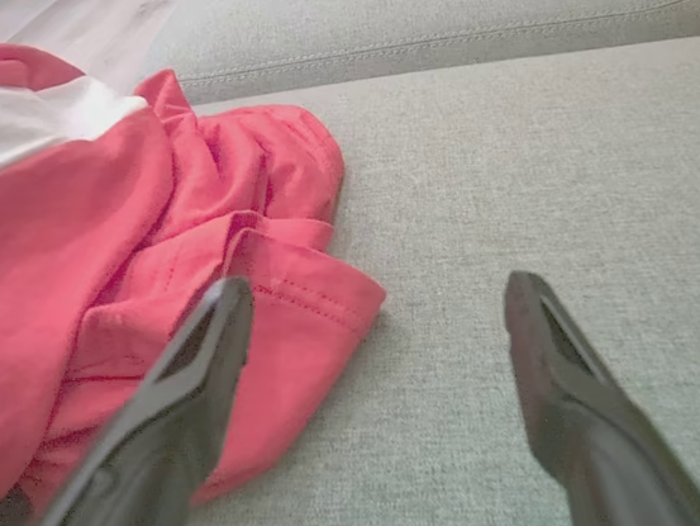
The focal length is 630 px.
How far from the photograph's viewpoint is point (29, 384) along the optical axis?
15.5 centimetres

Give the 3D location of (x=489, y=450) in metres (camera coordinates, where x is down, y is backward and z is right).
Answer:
(0.053, -0.175, 0.039)

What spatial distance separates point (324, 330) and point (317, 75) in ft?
1.297

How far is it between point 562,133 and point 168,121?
0.581 feet

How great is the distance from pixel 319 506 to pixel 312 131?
0.573ft

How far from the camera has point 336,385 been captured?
0.198 m

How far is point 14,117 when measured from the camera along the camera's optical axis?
0.646 ft

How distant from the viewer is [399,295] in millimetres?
222

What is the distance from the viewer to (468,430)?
18.0cm

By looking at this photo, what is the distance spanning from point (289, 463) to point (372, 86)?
264 millimetres

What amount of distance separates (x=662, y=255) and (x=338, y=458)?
134 mm

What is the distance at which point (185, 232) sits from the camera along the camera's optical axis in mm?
197

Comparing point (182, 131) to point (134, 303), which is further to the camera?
point (182, 131)

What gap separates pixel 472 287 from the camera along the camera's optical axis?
221 millimetres

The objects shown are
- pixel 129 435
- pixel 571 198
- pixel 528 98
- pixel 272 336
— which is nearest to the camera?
pixel 129 435

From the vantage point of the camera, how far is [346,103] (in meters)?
0.366

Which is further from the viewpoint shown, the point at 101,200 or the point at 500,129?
the point at 500,129

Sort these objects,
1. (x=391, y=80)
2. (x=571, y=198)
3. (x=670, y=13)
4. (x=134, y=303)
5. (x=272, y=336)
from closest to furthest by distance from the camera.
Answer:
(x=134, y=303) → (x=272, y=336) → (x=571, y=198) → (x=391, y=80) → (x=670, y=13)

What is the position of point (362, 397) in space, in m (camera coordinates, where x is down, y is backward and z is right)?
(0.042, -0.194, 0.004)

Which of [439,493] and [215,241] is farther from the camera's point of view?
[215,241]

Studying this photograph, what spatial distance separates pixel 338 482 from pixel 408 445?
22 millimetres

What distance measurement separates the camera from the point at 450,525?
0.532 ft

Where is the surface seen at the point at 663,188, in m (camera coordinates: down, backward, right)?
(-0.030, -0.246, 0.126)
